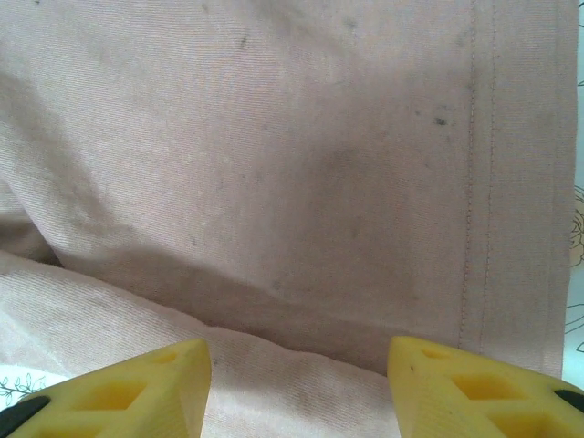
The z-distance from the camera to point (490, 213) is 123 millimetres.
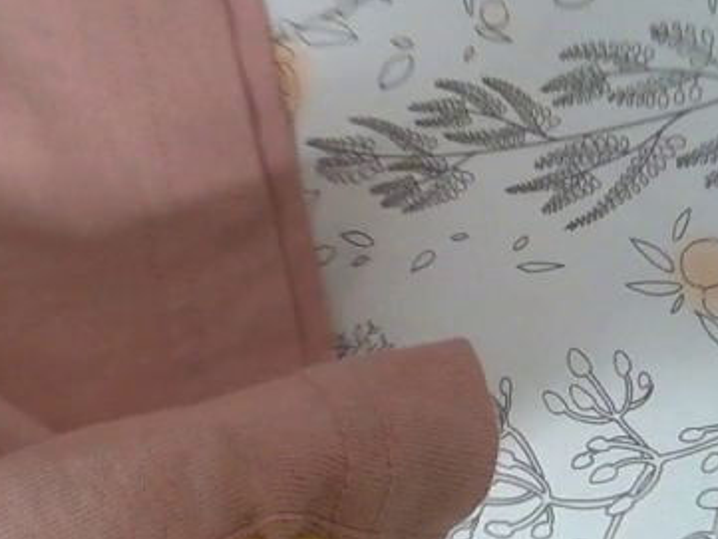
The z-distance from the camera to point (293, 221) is 165 millimetres.
